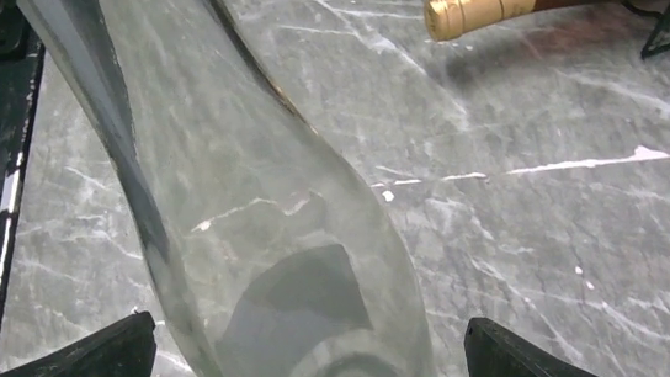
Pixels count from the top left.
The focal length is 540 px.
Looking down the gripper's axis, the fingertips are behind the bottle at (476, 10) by 24.5 cm.
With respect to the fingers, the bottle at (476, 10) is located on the right.
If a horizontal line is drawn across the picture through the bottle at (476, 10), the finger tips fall below it.
